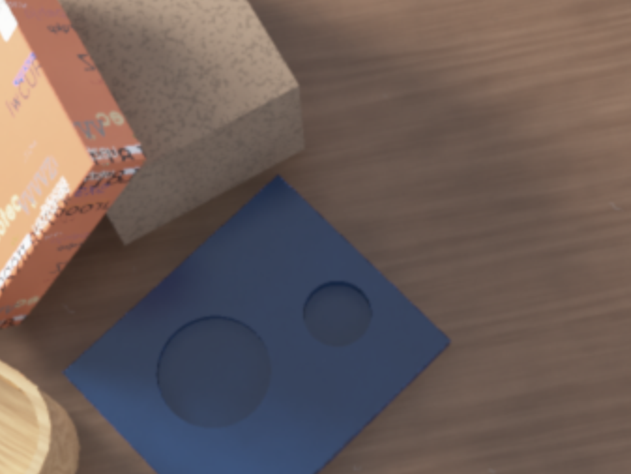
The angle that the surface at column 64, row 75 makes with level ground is 41 deg.
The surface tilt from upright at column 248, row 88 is 90 deg.
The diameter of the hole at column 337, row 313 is 3cm.
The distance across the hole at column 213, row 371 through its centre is 5cm.
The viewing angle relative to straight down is 19 deg.
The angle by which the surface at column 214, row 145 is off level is 90 deg.
